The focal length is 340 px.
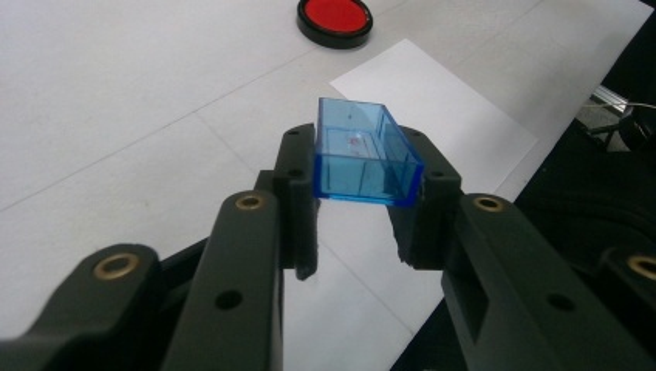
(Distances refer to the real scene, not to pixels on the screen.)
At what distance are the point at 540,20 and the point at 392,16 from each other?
0.186 m

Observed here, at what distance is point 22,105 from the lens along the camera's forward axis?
0.209 meters

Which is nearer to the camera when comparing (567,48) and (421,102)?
(421,102)

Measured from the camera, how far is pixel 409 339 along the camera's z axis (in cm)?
18.0

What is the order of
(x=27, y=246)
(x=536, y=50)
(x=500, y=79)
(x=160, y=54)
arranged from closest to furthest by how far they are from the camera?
(x=27, y=246), (x=160, y=54), (x=500, y=79), (x=536, y=50)

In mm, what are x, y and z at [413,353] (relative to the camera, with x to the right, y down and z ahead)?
(49, 95, 187)

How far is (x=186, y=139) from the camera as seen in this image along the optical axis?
21.9 centimetres

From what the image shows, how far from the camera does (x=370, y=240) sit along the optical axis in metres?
0.205

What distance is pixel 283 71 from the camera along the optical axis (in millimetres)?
266

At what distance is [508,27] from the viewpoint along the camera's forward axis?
358 millimetres

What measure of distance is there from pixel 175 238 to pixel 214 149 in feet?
0.210

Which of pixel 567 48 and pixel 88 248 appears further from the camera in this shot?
pixel 567 48

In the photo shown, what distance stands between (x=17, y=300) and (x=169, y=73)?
0.165 meters

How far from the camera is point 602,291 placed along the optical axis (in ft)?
0.199

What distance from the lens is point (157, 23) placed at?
269 millimetres

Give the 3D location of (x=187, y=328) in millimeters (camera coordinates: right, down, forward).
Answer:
(-19, 19, 45)

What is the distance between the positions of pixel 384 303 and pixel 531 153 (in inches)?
7.07

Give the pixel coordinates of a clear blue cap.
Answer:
(364,155)
